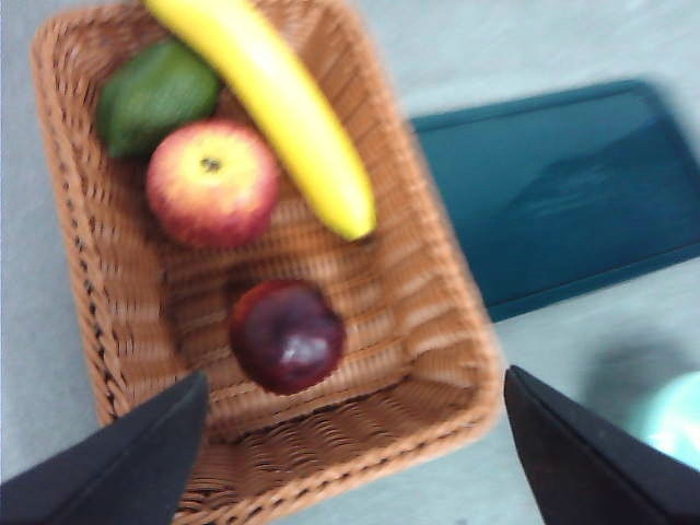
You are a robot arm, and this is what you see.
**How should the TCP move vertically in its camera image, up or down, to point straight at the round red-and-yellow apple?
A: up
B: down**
A

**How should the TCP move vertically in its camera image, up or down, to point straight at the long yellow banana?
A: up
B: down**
A

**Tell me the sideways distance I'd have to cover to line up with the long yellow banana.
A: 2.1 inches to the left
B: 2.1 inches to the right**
A

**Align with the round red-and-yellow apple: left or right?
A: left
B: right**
A

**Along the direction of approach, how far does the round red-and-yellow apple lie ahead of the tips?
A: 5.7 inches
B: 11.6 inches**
A

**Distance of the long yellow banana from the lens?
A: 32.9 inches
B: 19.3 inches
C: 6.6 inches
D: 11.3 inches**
D

